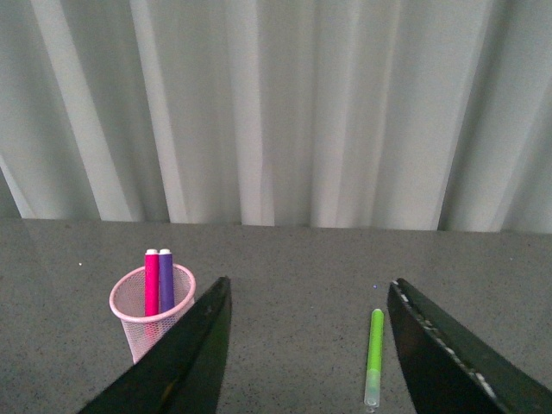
Of the green marker and the purple pen, the one with less distance to the fingertips is the purple pen.
